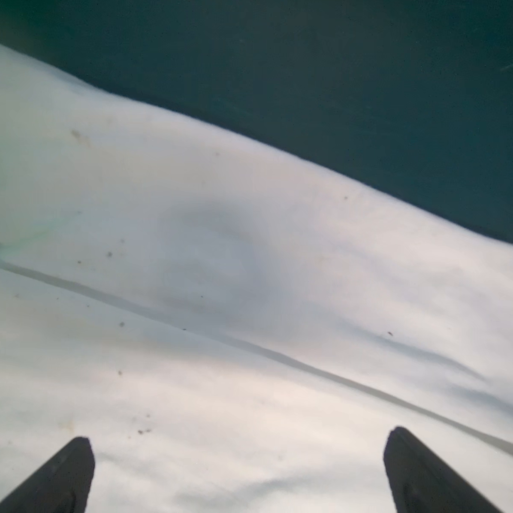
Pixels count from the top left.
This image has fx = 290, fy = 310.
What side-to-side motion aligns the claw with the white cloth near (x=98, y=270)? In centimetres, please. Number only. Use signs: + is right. -6.8
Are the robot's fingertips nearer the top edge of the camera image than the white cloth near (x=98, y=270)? no
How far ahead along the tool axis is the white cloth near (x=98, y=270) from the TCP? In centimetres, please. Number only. 7.1
